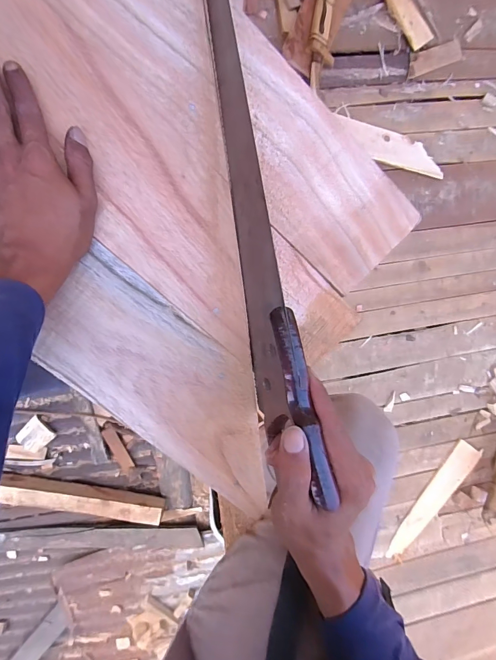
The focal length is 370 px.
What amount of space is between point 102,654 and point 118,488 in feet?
2.65

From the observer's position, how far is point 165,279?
0.34 metres

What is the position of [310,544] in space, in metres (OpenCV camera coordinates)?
(0.043, 0.149, 0.256)

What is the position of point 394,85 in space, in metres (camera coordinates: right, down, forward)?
(0.471, -0.786, 1.182)

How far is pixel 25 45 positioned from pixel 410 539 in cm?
160.7

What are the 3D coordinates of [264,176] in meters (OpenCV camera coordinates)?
(0.015, -0.147, 0.351)

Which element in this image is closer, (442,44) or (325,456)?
(325,456)

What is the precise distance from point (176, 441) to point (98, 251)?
19.2 centimetres

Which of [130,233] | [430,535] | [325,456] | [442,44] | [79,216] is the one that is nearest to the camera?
[325,456]

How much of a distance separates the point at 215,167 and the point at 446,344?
4.010ft

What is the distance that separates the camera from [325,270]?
0.37 m

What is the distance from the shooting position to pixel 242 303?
1.169 ft

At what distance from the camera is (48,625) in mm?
1695

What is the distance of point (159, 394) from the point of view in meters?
0.35

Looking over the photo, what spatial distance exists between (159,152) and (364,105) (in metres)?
1.10

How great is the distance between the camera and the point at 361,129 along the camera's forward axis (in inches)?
45.90

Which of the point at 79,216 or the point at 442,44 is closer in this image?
the point at 79,216

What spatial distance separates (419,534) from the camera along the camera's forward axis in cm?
132.9

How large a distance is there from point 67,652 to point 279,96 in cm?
237.9

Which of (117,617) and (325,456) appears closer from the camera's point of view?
(325,456)

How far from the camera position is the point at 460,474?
1.32 m

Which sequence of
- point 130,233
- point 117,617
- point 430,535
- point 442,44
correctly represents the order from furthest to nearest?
point 117,617
point 430,535
point 442,44
point 130,233

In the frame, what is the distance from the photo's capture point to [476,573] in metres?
1.38
